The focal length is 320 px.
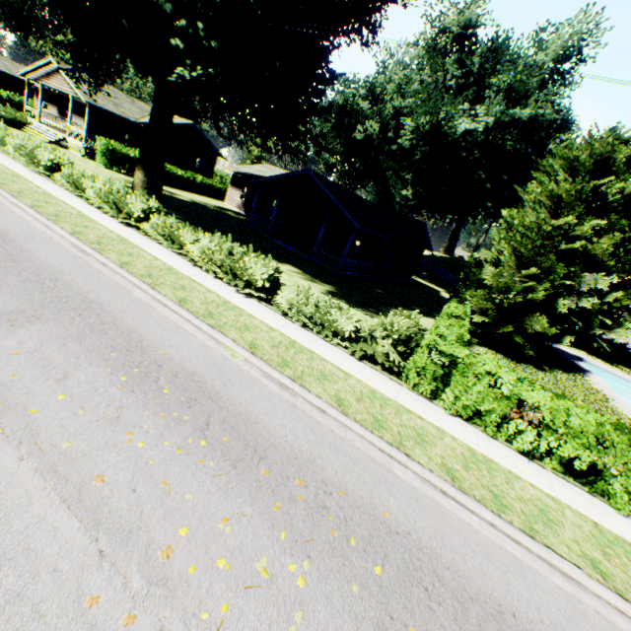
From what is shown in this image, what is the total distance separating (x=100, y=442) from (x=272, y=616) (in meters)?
3.08

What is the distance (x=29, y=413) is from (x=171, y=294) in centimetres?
527

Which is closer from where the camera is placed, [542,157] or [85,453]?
[85,453]

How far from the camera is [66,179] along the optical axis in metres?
15.6

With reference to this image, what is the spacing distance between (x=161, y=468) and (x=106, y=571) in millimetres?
1274

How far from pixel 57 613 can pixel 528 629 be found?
5.55m

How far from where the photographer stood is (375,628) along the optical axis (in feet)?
11.7

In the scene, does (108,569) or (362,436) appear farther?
(362,436)

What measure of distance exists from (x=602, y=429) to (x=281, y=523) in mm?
8423

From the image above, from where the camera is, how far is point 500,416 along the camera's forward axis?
8320 millimetres

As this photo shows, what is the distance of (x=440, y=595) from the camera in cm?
420

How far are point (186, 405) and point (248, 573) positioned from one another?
9.36ft

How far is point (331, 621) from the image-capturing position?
3.47 m

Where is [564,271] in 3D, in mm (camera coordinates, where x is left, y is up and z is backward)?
(-12138, 2139, -15383)

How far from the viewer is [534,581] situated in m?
4.97

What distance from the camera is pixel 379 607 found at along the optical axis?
3777 mm

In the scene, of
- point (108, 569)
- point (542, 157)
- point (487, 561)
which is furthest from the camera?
point (542, 157)

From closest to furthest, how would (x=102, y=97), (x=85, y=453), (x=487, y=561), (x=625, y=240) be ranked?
(x=85, y=453), (x=487, y=561), (x=102, y=97), (x=625, y=240)

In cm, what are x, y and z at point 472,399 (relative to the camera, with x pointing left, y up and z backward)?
(-420, -225, -842)

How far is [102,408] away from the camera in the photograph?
16.0ft

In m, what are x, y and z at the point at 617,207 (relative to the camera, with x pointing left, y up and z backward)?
(-29.14, 10.41, -30.42)

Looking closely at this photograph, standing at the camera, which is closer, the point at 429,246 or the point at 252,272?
the point at 252,272

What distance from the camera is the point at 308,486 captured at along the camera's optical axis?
5.00 m
